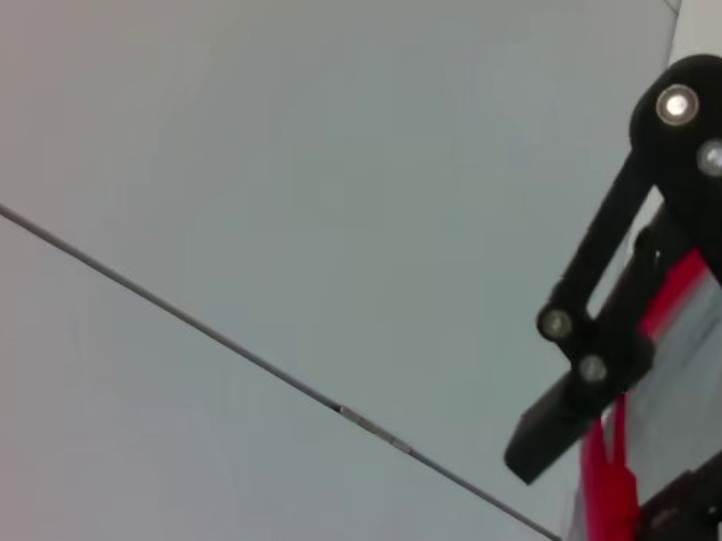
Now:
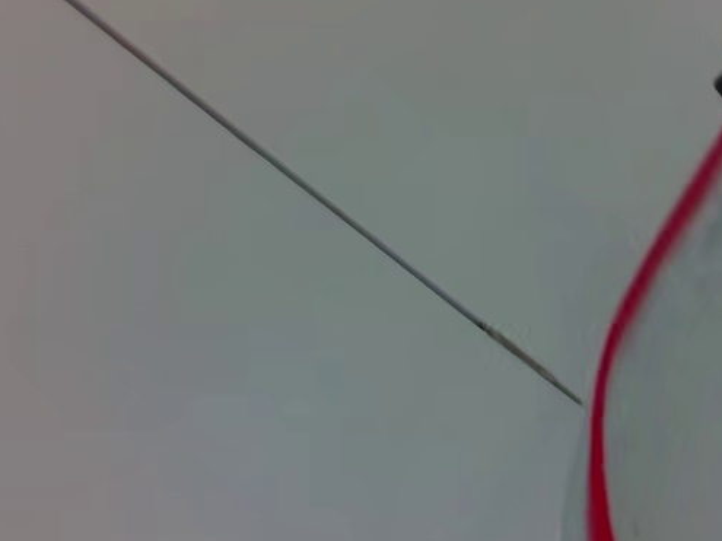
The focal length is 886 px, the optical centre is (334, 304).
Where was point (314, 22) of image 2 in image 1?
[103, 93]
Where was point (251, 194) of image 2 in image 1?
[41, 292]
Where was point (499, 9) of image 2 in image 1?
[314, 63]
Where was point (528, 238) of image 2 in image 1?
[367, 302]
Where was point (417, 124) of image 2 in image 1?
[234, 194]
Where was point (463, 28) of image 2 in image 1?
[276, 86]
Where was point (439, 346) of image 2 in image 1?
[278, 432]
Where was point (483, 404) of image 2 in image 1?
[332, 489]
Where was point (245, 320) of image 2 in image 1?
[44, 437]
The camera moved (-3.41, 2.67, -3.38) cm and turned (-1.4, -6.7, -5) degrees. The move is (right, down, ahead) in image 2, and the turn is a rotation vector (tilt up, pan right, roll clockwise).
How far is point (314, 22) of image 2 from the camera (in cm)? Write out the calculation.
Match in image 1: (103, 93)
Lens distortion: small
Without the rotation = (103, 93) rotated by (1.4, 6.7, 5) degrees = (229, 60)
Parallax in x = 229 − 314 = -85 px
Pixels from centre = 229 − 334 = -105 px
Depth = (focal length × move right − pixels from centre × move ahead) / parallax = (886 × (-3.41) − (-105) × (-3.38)) / (-85) = (-3021.26 − 354.9) / (-85) = -3376.16 / (-85) = 39.7 cm
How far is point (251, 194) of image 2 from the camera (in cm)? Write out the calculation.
Match in image 1: (41, 292)
Lens distortion: small
Without the rotation = (41, 292) rotated by (1.4, 6.7, 5) degrees = (155, 251)
Parallax in x = 155 − 251 = -96 px
Pixels from centre = 155 − 334 = -179 px
Depth = (focal length × move right − pixels from centre × move ahead) / parallax = (886 × (-3.41) − (-179) × (-3.38)) / (-96) = (-3021.26 − 605.02) / (-96) = -3626.28 / (-96) = 37.8 cm
